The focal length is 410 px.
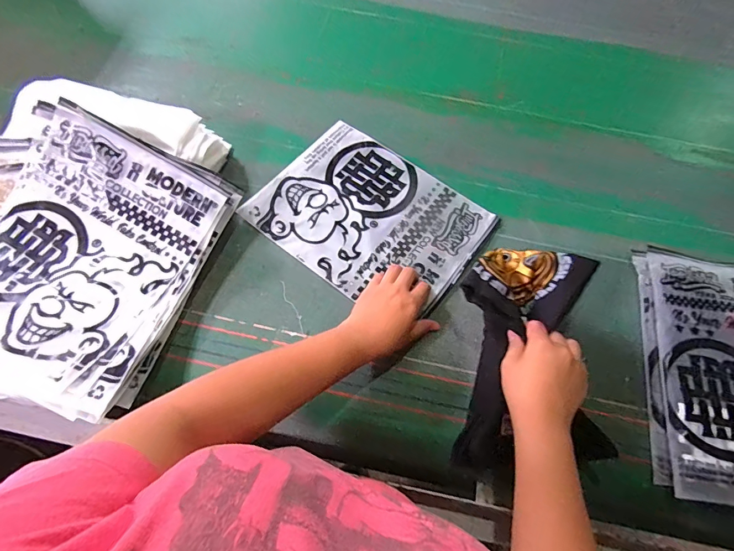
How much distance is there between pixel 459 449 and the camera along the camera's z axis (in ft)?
1.665

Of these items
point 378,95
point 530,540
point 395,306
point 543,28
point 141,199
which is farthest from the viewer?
point 543,28

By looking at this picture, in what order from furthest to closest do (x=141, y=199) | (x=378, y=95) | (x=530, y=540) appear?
(x=378, y=95)
(x=141, y=199)
(x=530, y=540)

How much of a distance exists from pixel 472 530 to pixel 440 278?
314 millimetres

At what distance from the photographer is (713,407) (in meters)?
0.501

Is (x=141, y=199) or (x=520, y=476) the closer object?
(x=520, y=476)

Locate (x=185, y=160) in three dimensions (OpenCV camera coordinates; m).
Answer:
(-0.261, -0.166, 0.592)

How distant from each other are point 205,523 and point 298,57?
801mm

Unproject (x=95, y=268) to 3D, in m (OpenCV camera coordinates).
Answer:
(-0.352, -0.009, 0.532)

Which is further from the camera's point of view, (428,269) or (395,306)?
(428,269)

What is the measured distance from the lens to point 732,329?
0.540m

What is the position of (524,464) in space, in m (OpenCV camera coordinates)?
(0.149, 0.178, 0.389)

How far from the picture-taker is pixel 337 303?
1.853ft

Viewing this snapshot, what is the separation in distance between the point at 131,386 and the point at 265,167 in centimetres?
36.8

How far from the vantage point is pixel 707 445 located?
0.485 meters

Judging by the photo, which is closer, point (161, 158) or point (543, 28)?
point (161, 158)

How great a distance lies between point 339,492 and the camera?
27.9cm

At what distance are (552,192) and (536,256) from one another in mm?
168

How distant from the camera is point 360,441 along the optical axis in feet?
1.688

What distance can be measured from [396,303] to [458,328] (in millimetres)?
114

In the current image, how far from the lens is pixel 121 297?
1.702ft

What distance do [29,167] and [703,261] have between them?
0.950 meters

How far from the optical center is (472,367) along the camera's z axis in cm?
53.6
